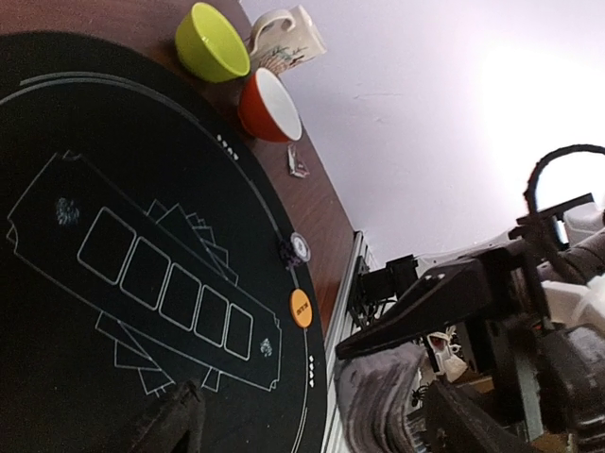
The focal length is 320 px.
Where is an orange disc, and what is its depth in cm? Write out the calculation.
Location: (301, 310)
Edge pixels: (298, 289), (304, 328)
Apparent span = √((304 - 298)² + (328 - 289)²) = 39 px
Real span ≈ 5.0 cm
Distance = focal length · real span / apparent span = 320 · 5.0 / 39 = 41.0 cm
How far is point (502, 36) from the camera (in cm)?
54.0
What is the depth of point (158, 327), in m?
0.20
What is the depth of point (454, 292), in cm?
12.5
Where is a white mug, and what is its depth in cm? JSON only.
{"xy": [286, 40], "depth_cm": 41.0}
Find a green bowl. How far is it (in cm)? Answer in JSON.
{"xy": [200, 41], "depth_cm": 28.4}
